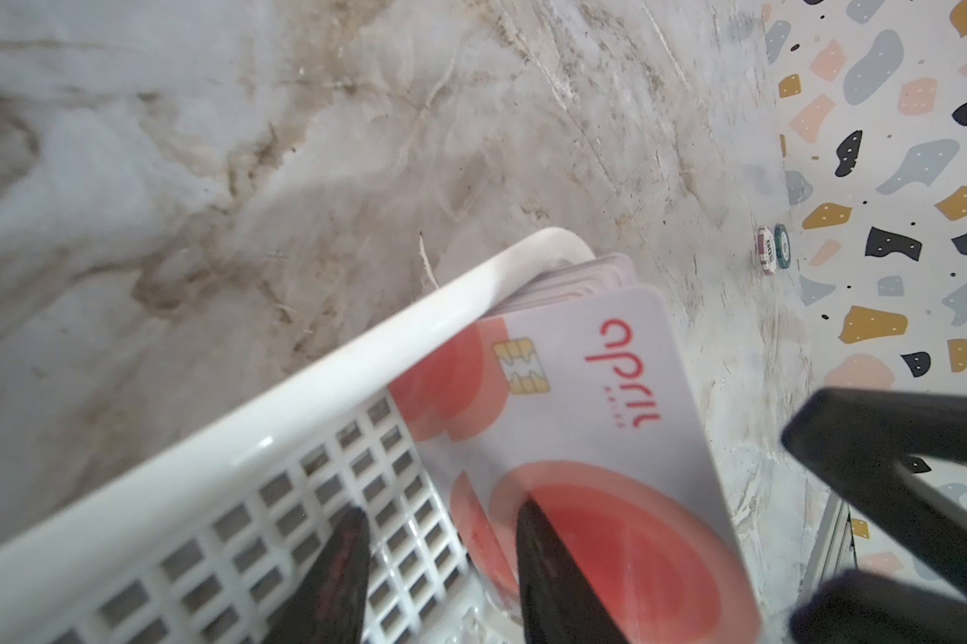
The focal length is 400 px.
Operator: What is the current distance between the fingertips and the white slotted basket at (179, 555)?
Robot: Approximately 5.3 centimetres
